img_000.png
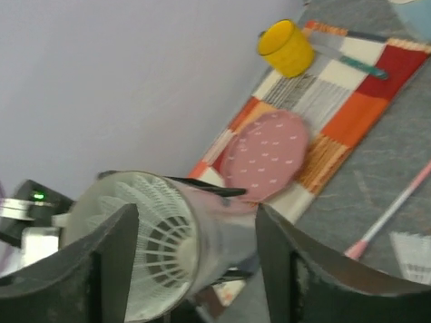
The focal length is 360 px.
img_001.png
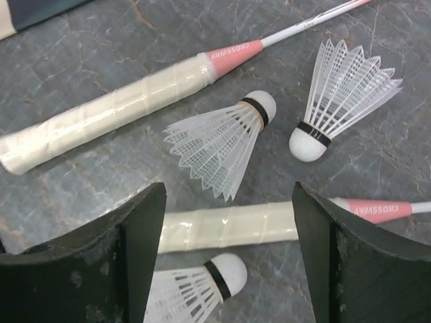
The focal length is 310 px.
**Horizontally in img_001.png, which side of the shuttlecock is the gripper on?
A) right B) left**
B

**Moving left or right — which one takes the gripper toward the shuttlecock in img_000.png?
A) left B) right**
B

